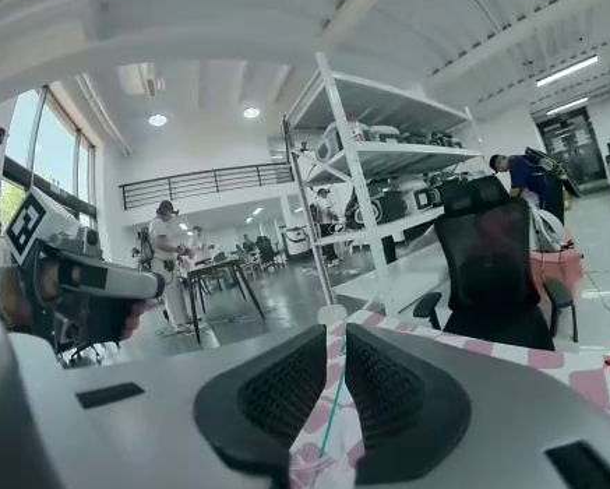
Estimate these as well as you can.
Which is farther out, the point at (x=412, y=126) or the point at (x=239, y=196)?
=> point at (x=239, y=196)
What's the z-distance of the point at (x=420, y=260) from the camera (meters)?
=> 1.52
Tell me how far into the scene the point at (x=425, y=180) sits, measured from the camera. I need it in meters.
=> 1.49
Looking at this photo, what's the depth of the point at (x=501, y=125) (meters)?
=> 3.25
